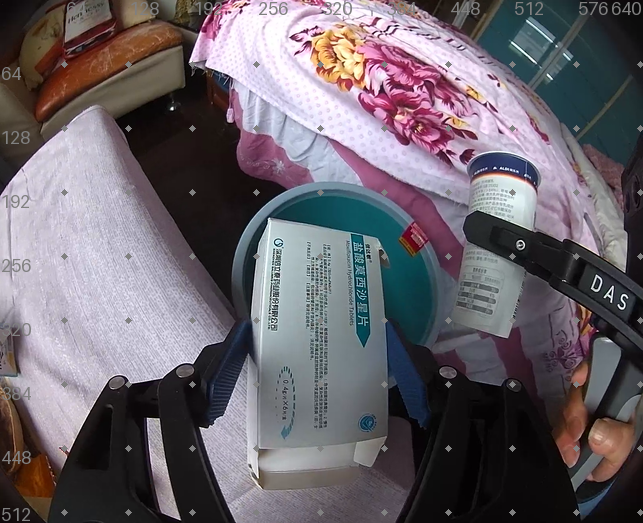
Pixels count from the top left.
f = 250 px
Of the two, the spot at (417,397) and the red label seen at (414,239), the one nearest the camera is the spot at (417,397).
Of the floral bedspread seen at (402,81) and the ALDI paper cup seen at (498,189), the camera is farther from the floral bedspread.
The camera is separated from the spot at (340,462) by ten centimetres.
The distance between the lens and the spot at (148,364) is thirteen centimetres.
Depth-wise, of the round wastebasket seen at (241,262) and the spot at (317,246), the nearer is the spot at (317,246).
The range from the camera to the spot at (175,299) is fifteen centimetres.
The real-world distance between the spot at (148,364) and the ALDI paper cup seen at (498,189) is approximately twenty-five centimetres.
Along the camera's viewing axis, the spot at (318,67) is twenty-six centimetres out.
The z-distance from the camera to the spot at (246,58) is thirty-three centimetres.
